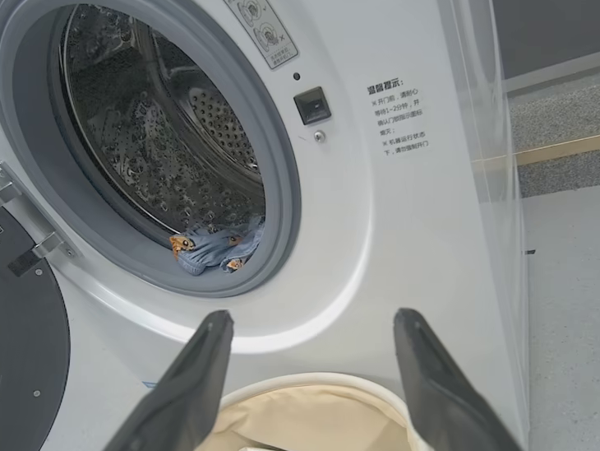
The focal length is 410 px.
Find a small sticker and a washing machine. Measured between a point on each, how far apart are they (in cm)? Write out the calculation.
Small sticker: at (398, 109), depth ≈ 25.7 cm
Washing machine: at (131, 113), depth ≈ 68.7 cm
Offset across the image ≈ 39.2 cm
Depth offset = 68.7 - 25.7 = 43.0 cm
Distance = √(offset across the image² + depth offset²) = √(39.2² + 43.0²) = 58.2 cm
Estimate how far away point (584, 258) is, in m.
0.729
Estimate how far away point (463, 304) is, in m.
0.344
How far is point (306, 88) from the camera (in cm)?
28.9
